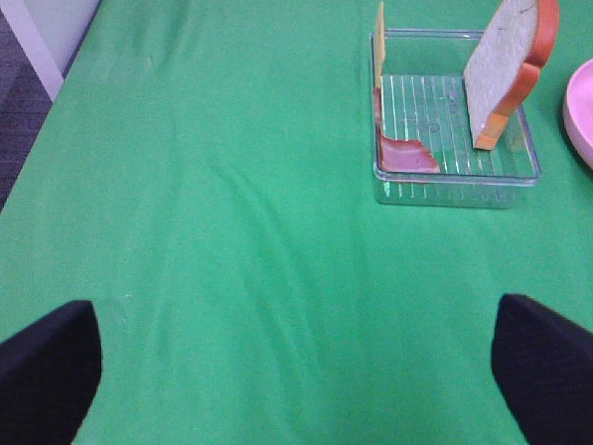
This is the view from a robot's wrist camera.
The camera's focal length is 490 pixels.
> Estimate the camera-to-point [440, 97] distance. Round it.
Approx. 52 cm.
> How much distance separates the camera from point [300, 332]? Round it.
Approx. 38 cm.
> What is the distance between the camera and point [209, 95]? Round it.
Approx. 52 cm.
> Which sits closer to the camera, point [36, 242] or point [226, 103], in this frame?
Point [36, 242].
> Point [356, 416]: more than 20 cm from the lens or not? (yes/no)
Yes.
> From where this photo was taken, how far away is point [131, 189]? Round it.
Approx. 45 cm.
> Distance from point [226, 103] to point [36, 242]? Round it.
Approx. 22 cm.
